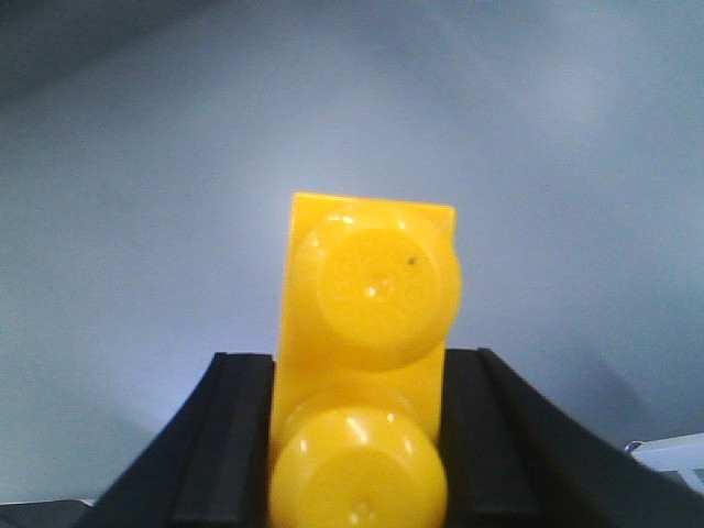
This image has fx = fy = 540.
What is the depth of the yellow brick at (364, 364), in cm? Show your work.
Physical span ~ 3.1 cm
Edges: (278, 359), (442, 369)
Apparent span = sqrt((442 - 278)**2 + (369 - 359)**2) = 164 px
Depth = focal length * physical span / apparent span = 540 * 3.1 / 164 = 10.2 cm
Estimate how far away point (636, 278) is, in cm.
119.0
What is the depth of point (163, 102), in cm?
129.3
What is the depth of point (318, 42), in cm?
140.2
